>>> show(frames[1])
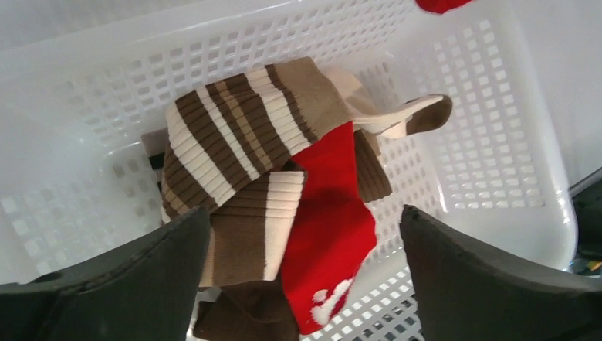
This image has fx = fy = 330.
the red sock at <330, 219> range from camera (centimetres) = 24.0
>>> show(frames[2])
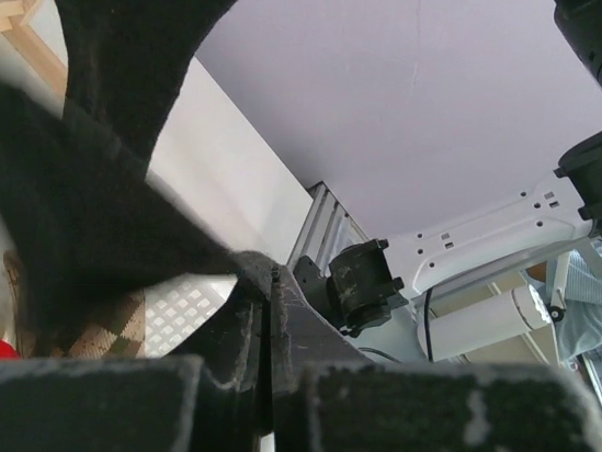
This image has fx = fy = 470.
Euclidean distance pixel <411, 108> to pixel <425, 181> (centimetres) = 13.4
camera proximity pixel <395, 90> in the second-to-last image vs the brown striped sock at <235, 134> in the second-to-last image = brown striped sock at <235, 134> in the second-to-last image
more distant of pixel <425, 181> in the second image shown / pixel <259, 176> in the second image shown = pixel <425, 181> in the second image shown
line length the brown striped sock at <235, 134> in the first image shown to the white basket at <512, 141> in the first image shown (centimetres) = 23.0
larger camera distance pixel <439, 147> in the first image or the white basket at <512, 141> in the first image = pixel <439, 147> in the first image
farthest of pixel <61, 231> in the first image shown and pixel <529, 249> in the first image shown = pixel <529, 249> in the first image shown
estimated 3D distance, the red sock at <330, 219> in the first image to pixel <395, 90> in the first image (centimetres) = 16.0
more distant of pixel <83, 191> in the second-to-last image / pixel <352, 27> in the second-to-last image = pixel <352, 27> in the second-to-last image
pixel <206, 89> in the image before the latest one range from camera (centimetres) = 21.4
